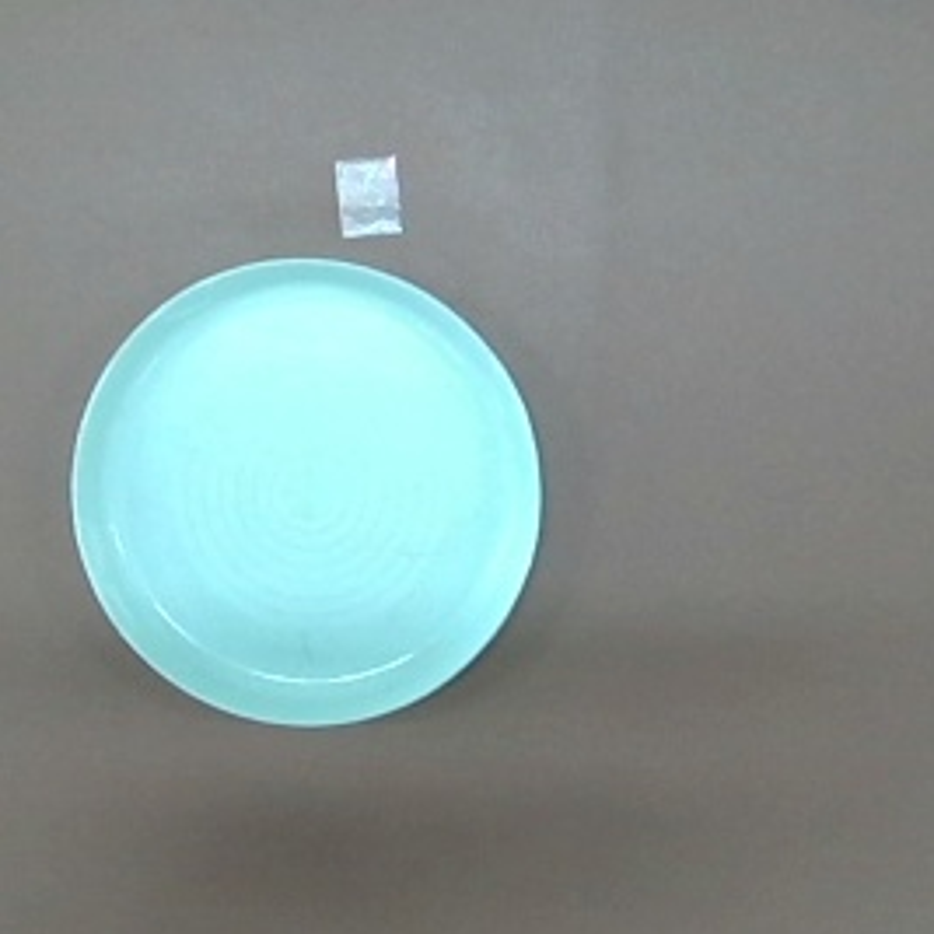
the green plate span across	18.4 centimeters.
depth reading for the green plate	54.3 centimeters.
